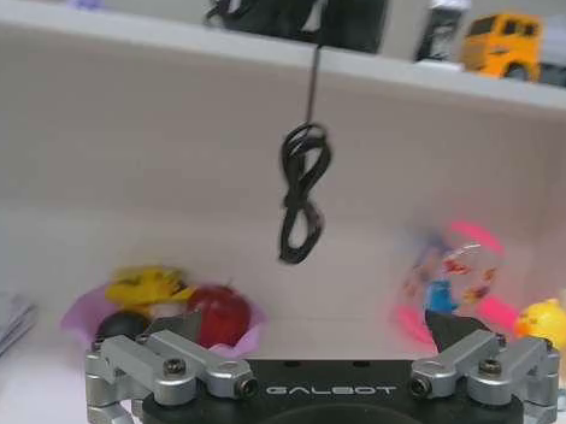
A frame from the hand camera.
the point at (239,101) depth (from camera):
603 mm
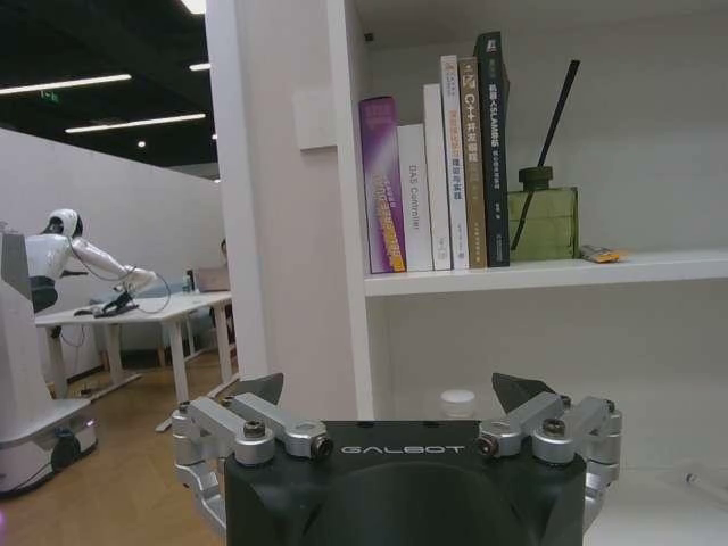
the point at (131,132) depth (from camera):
5562 mm
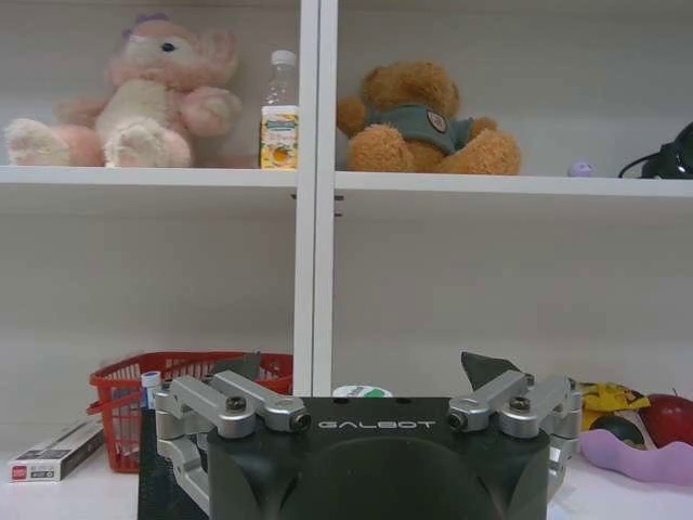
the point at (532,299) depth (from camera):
677 mm
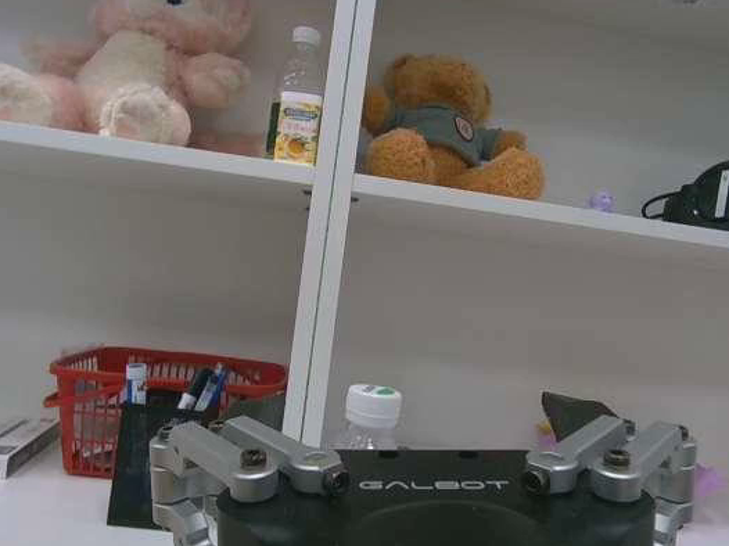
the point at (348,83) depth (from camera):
538 mm
